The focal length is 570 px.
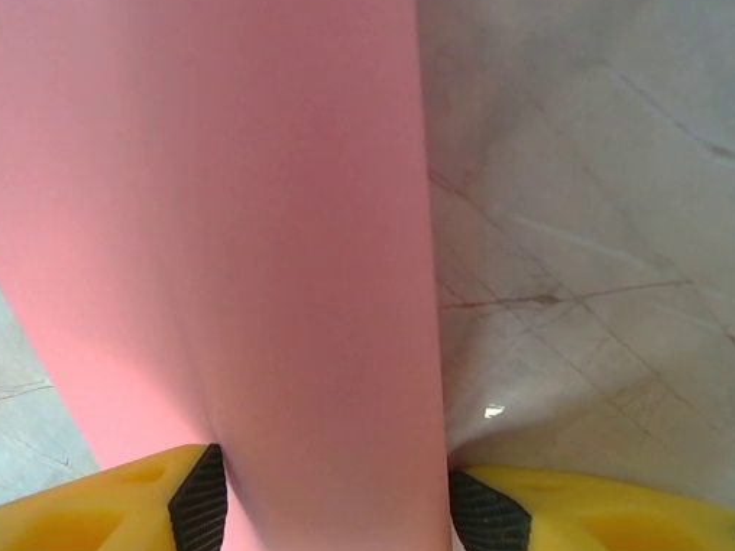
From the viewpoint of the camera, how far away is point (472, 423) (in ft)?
0.267

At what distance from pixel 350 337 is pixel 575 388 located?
0.093ft

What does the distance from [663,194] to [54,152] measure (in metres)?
0.074

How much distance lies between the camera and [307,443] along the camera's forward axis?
84 millimetres

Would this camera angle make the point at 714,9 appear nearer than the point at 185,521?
Yes

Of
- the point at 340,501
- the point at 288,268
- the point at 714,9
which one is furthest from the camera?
the point at 340,501

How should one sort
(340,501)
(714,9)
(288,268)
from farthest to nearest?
(340,501), (288,268), (714,9)

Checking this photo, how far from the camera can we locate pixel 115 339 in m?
0.094

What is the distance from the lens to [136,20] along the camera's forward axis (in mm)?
58

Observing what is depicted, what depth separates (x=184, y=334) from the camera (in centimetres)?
8.3

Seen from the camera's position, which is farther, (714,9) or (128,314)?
(128,314)

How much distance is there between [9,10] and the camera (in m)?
0.063

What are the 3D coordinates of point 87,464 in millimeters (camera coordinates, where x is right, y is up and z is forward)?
(-68, -46, 136)

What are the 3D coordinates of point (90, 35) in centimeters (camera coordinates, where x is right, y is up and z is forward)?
(-3.1, 2.7, 6.1)

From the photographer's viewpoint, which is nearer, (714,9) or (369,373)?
(714,9)

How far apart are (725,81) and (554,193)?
1.7 centimetres

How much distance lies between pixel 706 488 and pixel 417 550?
0.140 feet

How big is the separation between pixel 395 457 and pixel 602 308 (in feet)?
0.118

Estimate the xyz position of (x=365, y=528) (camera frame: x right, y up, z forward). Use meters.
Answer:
(0.000, -0.040, 0.091)

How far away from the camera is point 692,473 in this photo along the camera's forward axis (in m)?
0.073

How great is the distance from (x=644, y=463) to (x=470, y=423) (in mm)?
22

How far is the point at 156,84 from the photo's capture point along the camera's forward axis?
0.061m

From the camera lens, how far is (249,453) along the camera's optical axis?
0.296ft
